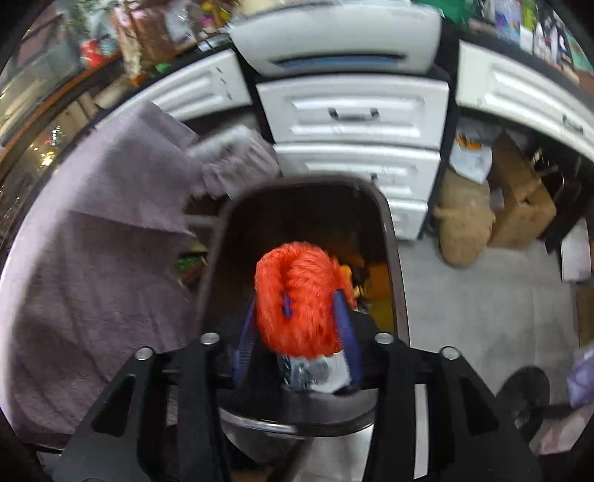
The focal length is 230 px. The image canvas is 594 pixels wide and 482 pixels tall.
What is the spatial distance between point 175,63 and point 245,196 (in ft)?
1.601

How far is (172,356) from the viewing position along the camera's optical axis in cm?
7.1

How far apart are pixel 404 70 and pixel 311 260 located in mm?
450

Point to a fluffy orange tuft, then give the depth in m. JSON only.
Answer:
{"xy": [297, 292], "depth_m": 0.112}

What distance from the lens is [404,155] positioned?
1.593ft

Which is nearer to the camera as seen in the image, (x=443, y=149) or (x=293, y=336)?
(x=293, y=336)

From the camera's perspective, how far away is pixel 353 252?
1.300 feet

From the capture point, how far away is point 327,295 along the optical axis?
113mm

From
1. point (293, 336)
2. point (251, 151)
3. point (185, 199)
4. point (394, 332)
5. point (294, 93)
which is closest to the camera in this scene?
point (293, 336)

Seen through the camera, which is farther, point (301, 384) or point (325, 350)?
point (301, 384)

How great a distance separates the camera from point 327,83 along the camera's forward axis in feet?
1.306

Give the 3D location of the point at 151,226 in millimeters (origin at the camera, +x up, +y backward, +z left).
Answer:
(13, -192, 145)

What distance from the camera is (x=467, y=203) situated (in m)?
0.573

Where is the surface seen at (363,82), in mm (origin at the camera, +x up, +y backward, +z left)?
(325, -374, -133)

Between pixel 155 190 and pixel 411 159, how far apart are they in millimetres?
533

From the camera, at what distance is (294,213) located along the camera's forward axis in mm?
352

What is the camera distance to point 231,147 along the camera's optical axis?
1.890 feet

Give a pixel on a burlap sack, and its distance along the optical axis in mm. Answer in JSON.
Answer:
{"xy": [464, 230], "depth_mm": 573}

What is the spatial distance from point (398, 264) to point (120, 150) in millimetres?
304
